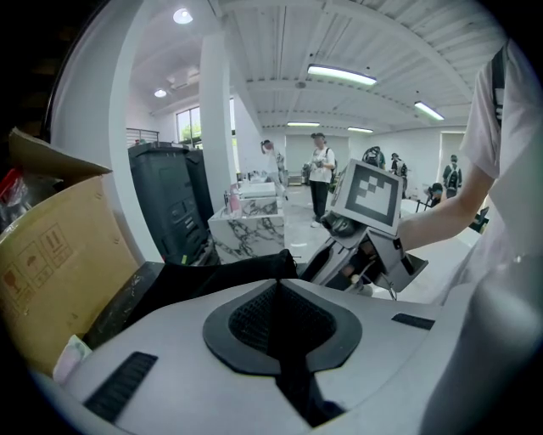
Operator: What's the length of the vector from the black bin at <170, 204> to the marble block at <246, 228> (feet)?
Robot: 1.9
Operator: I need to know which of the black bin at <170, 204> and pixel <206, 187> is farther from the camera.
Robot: pixel <206, 187>
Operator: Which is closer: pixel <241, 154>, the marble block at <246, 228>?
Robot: marble block at <246, 228>
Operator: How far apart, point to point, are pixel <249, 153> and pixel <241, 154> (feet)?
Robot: 1.2
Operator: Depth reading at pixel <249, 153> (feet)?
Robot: 16.1
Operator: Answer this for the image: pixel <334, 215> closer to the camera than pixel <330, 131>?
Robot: Yes.
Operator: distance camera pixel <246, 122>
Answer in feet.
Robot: 14.3
